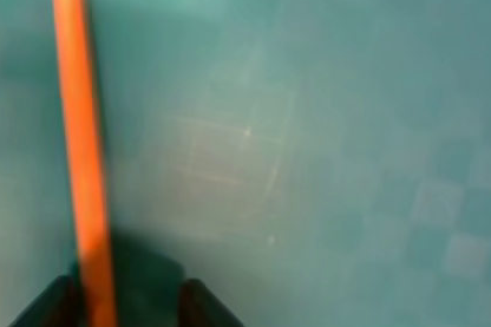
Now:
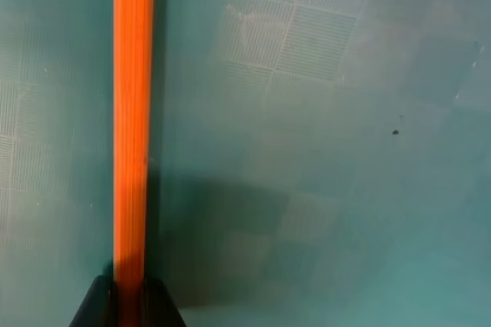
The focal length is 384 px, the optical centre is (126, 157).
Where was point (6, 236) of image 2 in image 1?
out of view
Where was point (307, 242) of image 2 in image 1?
out of view
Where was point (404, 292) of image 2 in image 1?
out of view
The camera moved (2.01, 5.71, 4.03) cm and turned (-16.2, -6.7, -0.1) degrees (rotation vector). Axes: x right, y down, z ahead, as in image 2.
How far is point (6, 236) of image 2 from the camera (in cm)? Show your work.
In image 1: out of view, so can't triangulate
Depth ~ 9.4 cm
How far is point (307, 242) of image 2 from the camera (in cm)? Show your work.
In image 1: out of view, so can't triangulate
Depth ~ 9.2 cm
